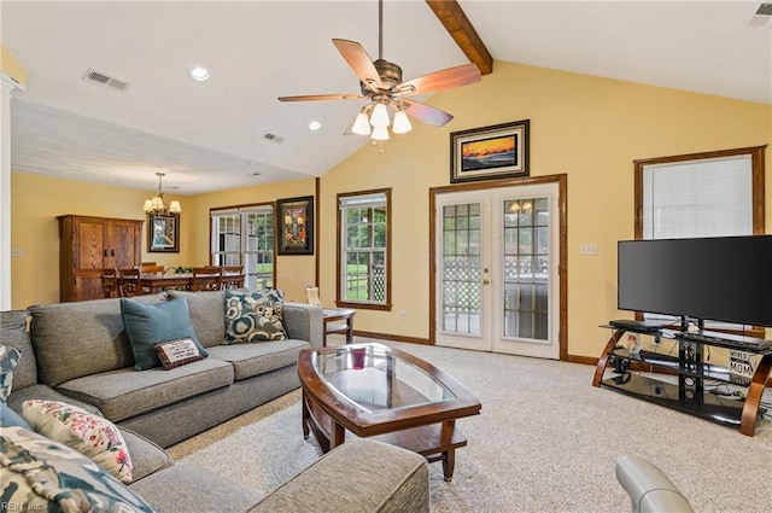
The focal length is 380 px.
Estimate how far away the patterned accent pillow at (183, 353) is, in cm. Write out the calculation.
Edges: (158, 358), (198, 345)
Actual size ≈ 27.8 cm
Size in the image = sqrt((198 - 158)^2 + (358 - 345)^2) = 42 px
Distance from the camera = focal length * actual size / size in the image = 380 * 27.8 / 42 = 251.5 cm
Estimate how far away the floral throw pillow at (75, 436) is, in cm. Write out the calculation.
Edges: (23, 402), (133, 466)
Actual size ≈ 39.2 cm
Size in the image = sqrt((133 - 23)^2 + (466 - 402)^2) = 127 px
Distance from the camera = focal length * actual size / size in the image = 380 * 39.2 / 127 = 117.3 cm
